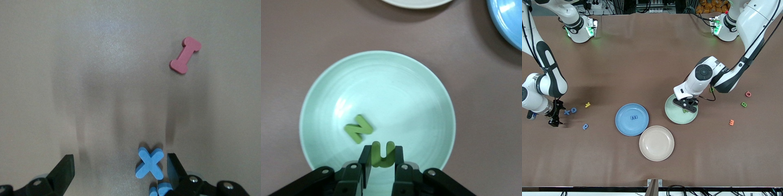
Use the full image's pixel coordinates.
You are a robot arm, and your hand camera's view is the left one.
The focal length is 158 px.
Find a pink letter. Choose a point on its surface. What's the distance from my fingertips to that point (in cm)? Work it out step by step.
Where the fingertips would meet: at (120, 156), depth ≈ 16.4 cm
Pink letter: at (185, 55), depth ≈ 14.5 cm
Forward = object depth - fingertip depth = 14.5 - 16.4 = -1.9 cm
Right of the fingertips ≈ 6.1 cm
Down from the fingertips ≈ -10.0 cm
Straight-line distance = sqrt(forward^2 + right^2 + down^2) = sqrt((-1.9)^2 + 6.1^2 + (-10.0)^2) = 11.9 cm
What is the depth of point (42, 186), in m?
0.099
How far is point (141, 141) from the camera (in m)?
0.163
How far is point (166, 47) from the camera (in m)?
0.150
